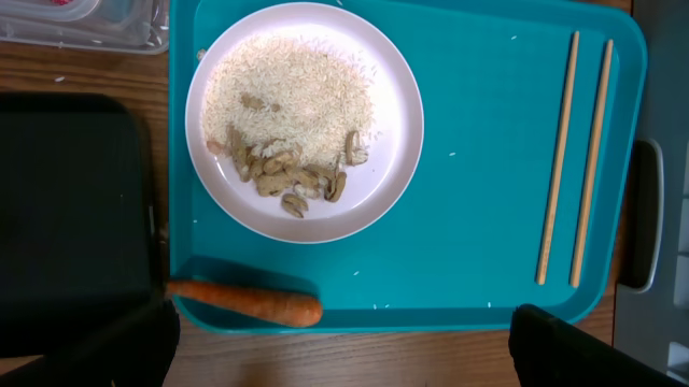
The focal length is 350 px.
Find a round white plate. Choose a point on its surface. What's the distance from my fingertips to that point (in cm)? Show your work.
Where the fingertips would meet: pixel (342, 318), depth ≈ 9.5 cm
Round white plate: pixel (307, 20), depth ≈ 26.7 cm
Forward = object depth − fingertip depth = 26.7 − 9.5 = 17.2 cm
Right of the fingertips ≈ -2.9 cm
Down from the fingertips ≈ -16.7 cm
Straight-line distance = √(forward² + right² + down²) = √(17.2² + (-2.9)² + (-16.7)²) = 24.1 cm
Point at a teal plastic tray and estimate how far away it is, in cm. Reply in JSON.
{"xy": [432, 272], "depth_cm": 33.1}
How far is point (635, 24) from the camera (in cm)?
30.7
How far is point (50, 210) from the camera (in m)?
0.270
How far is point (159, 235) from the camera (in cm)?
28.7
